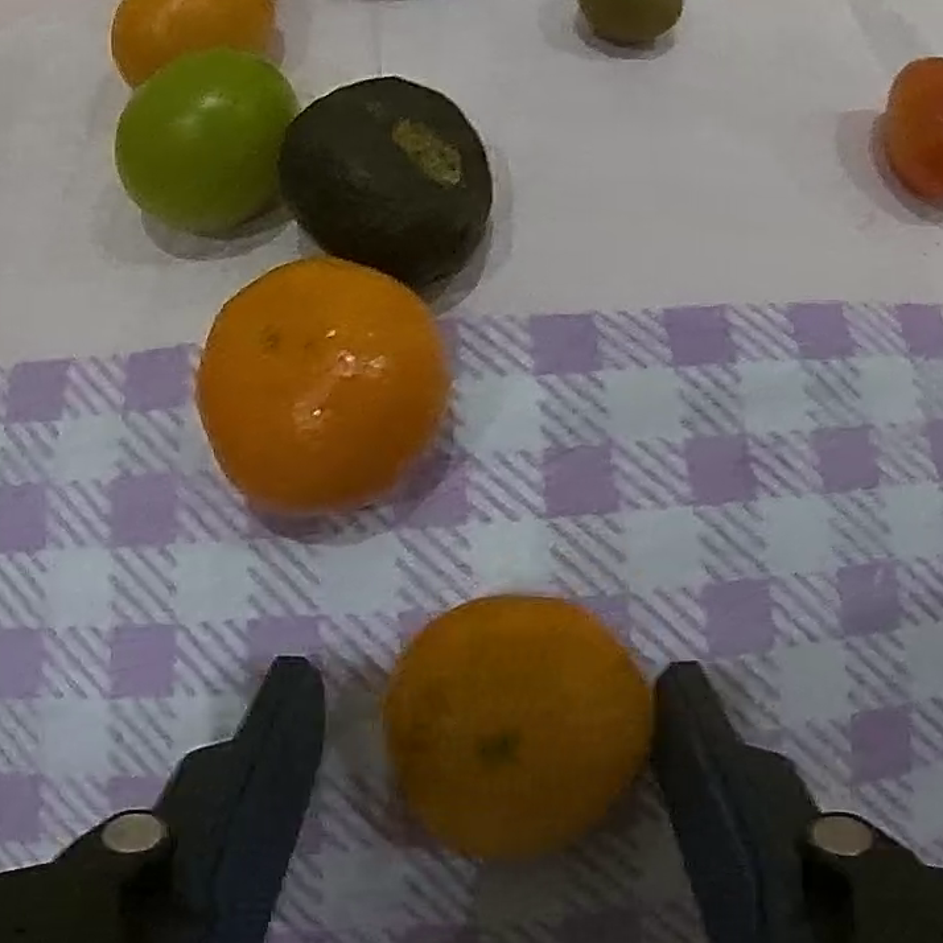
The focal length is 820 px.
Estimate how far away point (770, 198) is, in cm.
16.6
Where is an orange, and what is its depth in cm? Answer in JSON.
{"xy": [519, 716], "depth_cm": 10.5}
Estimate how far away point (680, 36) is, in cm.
18.2
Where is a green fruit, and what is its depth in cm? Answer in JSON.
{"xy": [197, 144], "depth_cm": 13.8}
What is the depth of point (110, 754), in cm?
12.6
